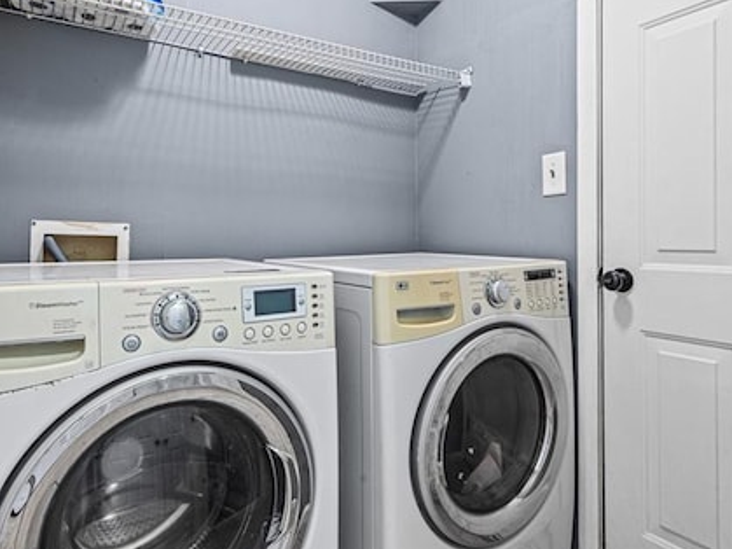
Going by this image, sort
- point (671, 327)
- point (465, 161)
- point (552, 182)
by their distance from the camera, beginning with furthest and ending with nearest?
1. point (465, 161)
2. point (552, 182)
3. point (671, 327)

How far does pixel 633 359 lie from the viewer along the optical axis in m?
1.52

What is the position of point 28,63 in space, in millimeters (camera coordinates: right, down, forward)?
(-931, -582, 1553)

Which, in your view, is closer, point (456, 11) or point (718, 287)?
point (718, 287)

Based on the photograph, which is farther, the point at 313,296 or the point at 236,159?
the point at 236,159

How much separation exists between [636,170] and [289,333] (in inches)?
39.0

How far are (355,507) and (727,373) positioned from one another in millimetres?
911

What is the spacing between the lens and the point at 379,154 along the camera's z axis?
2225 mm

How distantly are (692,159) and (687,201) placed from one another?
0.33 feet

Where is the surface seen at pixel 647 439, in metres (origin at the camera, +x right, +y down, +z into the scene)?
(0.72, 0.42, 1.50)

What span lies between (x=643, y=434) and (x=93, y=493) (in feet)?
4.24

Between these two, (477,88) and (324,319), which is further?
(477,88)

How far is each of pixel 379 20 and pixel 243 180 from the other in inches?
34.3

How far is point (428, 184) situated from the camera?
2.27 m

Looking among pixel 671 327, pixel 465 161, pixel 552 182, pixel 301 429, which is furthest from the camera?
pixel 465 161

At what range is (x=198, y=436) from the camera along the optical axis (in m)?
1.15

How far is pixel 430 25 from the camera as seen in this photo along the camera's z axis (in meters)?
2.22

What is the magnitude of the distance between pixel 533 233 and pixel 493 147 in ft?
1.15

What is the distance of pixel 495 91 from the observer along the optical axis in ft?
6.33

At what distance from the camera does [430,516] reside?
1338mm

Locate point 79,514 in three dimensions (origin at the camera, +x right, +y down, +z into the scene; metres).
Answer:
(-0.52, 0.43, 1.06)

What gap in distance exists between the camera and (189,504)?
1176 mm

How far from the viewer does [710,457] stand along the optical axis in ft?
4.51
